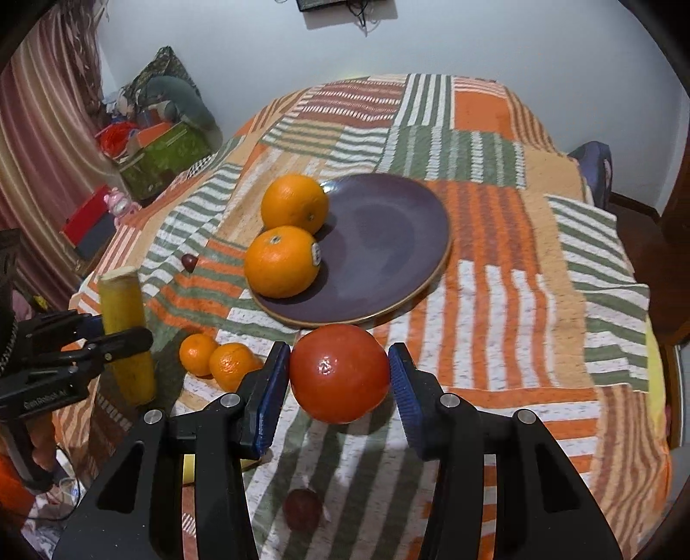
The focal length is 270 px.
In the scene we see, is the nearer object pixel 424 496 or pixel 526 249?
pixel 424 496

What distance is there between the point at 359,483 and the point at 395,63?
4.485ft

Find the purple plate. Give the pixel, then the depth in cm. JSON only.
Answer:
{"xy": [388, 241], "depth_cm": 22.9}

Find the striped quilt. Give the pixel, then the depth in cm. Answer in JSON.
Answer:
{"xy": [495, 301], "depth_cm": 16.6}

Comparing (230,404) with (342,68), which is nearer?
(230,404)

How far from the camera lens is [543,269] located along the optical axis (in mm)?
180

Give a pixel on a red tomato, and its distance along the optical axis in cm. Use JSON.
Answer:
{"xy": [339, 372], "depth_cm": 10.0}

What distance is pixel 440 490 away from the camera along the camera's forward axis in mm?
45

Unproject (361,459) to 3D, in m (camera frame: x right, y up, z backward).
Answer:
(0.014, -0.098, -0.126)

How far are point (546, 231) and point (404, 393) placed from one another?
231 mm

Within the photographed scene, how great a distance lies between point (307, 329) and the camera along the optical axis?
194 millimetres

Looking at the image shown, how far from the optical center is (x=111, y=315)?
0.424 ft

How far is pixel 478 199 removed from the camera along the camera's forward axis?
0.25m

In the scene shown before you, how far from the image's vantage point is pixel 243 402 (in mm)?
76

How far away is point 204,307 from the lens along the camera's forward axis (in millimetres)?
229

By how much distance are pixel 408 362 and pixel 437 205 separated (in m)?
0.17

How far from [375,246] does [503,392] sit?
0.511 feet

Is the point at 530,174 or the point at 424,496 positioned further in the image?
the point at 530,174

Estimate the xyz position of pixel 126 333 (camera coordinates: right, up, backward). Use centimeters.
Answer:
(-13.8, -3.1, -13.2)

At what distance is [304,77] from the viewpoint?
39.95 inches
